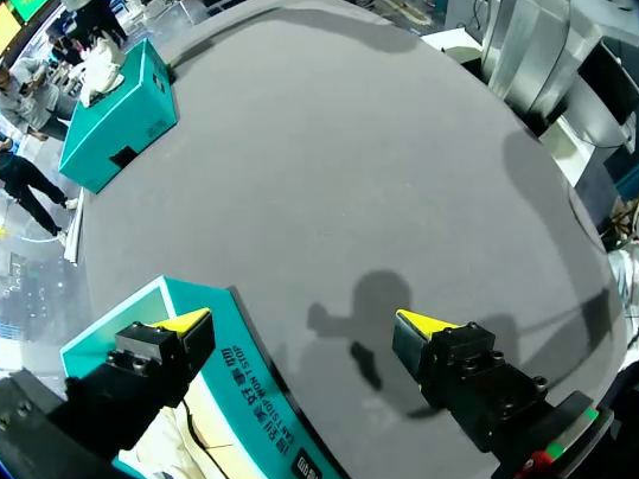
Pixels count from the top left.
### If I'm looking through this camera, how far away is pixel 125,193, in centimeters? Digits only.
42.3

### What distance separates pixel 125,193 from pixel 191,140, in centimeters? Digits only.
19.9

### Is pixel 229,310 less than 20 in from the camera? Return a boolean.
true

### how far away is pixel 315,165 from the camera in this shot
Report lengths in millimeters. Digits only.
368

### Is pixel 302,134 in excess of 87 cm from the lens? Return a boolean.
false

